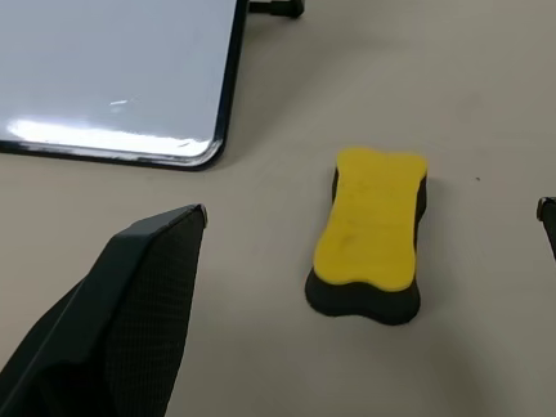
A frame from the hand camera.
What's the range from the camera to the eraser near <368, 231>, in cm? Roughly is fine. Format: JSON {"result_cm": 17}
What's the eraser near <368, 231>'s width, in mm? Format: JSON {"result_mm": 30}
